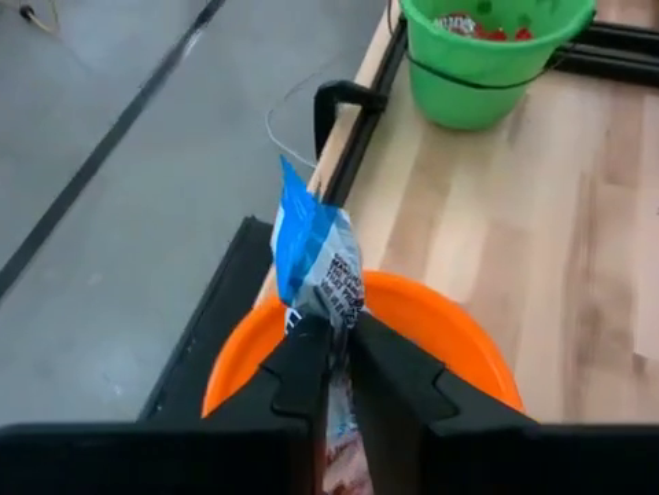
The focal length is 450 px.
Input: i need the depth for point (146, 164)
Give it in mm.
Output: around 1569 millimetres
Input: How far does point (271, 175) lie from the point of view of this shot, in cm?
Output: around 152.3 centimetres
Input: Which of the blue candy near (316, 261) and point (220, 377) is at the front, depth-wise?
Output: the blue candy near (316, 261)
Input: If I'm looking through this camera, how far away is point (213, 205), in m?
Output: around 1.471 metres
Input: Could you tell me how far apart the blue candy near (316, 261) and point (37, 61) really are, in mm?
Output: around 2324 millimetres
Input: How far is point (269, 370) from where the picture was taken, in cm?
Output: around 7.3 centimetres
